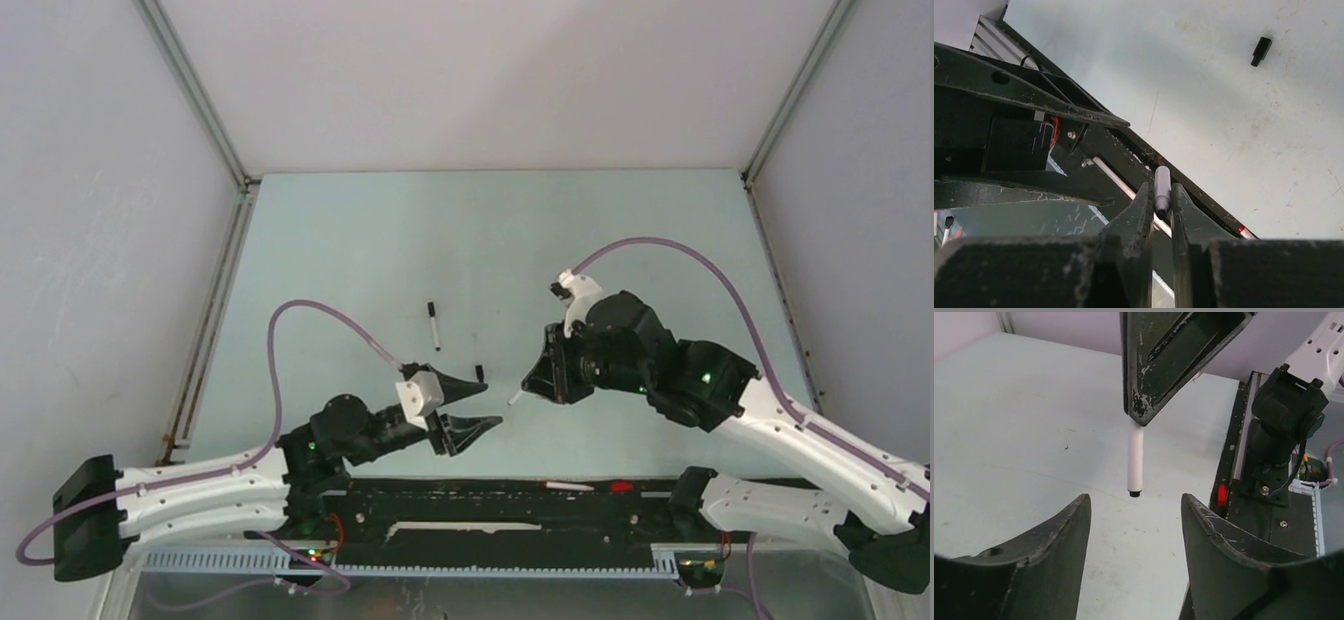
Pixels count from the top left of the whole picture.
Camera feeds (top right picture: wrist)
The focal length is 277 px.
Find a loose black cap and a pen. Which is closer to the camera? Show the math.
Loose black cap: pixel (1260, 52), depth ≈ 32.4 cm
Pen: pixel (1161, 181), depth ≈ 15.2 cm
Compare the depths: 15.2 < 32.4
Closer: pen
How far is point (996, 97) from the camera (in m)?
0.16
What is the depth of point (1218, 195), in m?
0.36
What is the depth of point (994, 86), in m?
0.16
